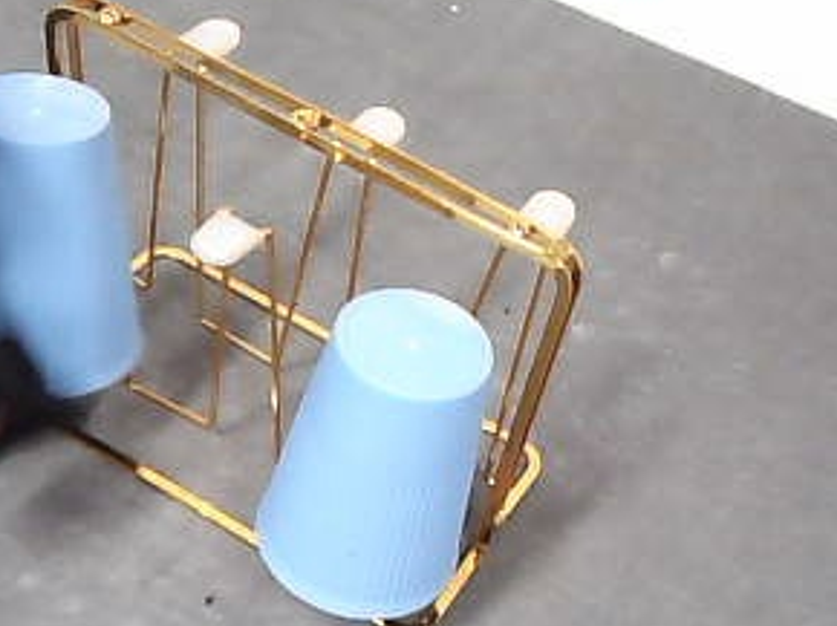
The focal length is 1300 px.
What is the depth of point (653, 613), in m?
0.57
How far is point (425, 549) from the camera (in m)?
0.48
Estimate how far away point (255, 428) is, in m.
0.60
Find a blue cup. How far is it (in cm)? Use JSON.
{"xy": [362, 509], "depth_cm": 45.9}
